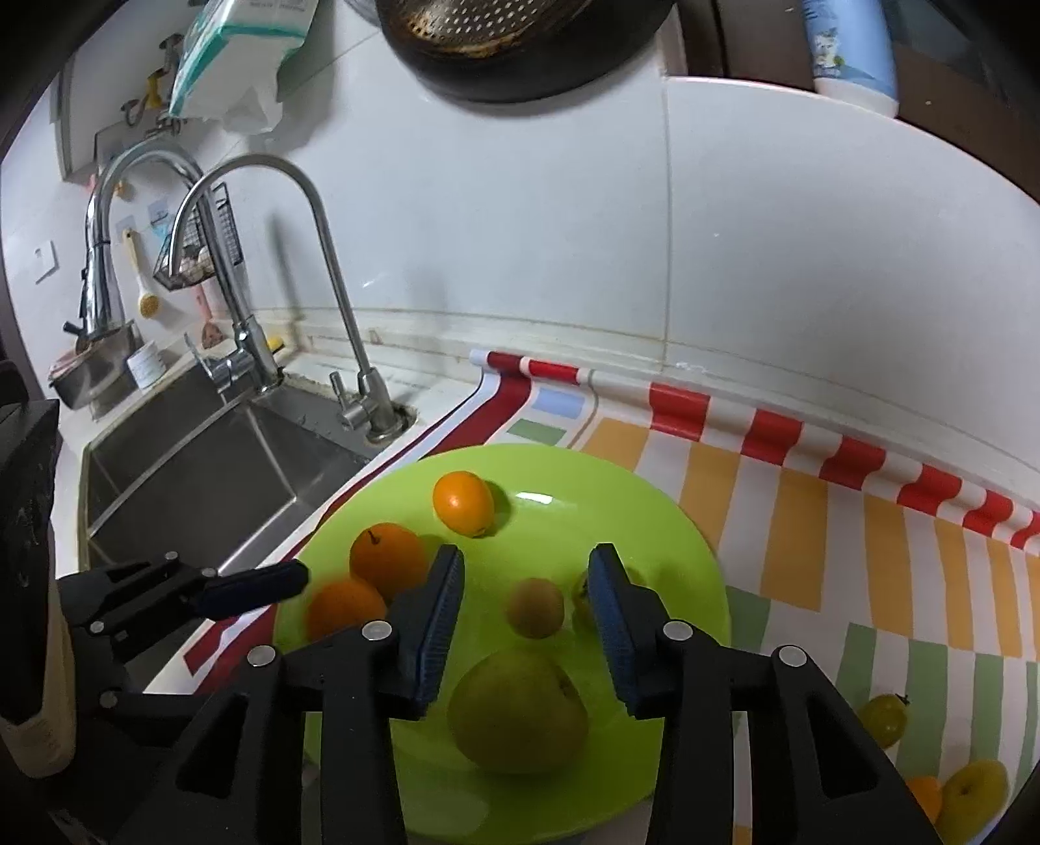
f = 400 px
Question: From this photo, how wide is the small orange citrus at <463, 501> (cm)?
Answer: 3.4 cm

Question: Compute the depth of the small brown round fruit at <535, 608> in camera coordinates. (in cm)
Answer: 14.9 cm

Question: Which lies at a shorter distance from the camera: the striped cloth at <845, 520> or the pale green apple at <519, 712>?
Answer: the pale green apple

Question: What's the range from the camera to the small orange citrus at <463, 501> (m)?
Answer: 0.206 m

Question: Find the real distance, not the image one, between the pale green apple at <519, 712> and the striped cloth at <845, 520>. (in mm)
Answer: 228 mm

